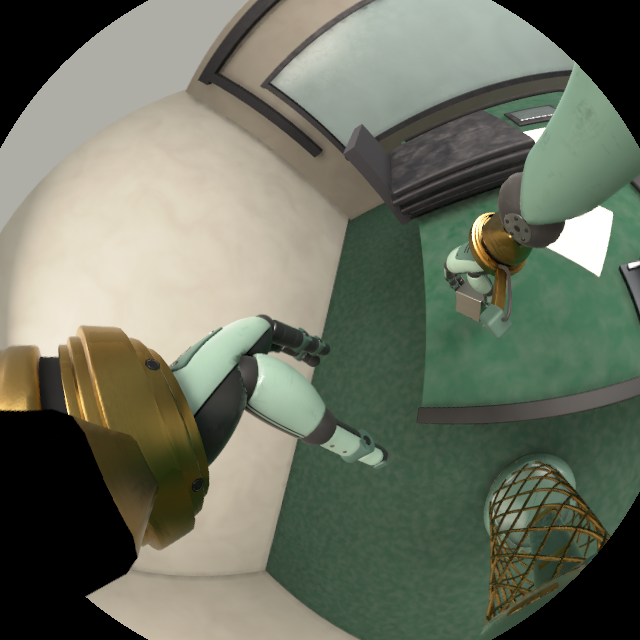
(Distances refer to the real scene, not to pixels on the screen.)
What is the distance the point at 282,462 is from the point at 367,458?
1.655 meters

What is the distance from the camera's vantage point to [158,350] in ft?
3.248

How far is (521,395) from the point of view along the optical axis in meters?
0.232

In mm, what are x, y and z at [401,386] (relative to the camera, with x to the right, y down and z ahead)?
(468, 382, 1158)

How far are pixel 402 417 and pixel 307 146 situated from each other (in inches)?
93.01

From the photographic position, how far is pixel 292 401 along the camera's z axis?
7.6 centimetres

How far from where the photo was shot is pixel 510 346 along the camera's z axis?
0.280m

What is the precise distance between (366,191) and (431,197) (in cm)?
195.3

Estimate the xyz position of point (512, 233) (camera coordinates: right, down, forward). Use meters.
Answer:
(0.133, -0.060, 0.101)

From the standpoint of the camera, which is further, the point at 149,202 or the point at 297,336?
the point at 149,202

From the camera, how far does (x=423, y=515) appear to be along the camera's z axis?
0.674 metres

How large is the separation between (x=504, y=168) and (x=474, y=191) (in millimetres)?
119

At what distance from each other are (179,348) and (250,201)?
4.227ft

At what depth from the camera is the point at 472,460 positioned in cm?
68.0

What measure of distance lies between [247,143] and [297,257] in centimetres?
138.3

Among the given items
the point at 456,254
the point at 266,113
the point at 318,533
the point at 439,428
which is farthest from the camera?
the point at 266,113

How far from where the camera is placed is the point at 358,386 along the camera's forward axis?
4.521ft

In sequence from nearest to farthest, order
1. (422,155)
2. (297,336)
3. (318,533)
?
(297,336) → (422,155) → (318,533)

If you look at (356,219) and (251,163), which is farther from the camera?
(356,219)

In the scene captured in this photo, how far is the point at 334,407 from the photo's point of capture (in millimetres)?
1432

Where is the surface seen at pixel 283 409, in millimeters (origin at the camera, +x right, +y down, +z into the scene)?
(-13, 32, 74)

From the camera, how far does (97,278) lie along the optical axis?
75.6cm

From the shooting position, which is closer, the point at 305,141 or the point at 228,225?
the point at 228,225
